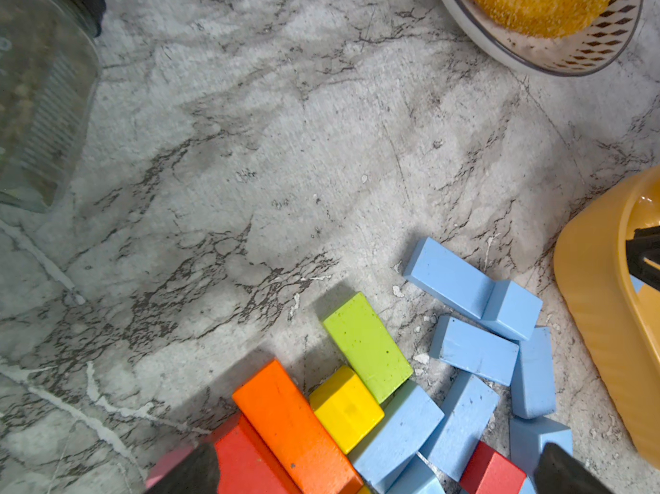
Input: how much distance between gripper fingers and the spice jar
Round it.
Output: Roughly 19 cm
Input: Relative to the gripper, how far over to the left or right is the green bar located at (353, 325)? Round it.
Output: 1 cm to the left
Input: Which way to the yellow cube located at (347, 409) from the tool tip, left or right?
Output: Left
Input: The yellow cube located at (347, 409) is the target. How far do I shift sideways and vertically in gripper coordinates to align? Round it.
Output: 1 cm to the left / 5 cm down
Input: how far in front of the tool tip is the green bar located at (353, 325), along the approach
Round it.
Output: Roughly 10 cm
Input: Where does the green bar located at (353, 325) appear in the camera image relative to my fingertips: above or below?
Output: Above
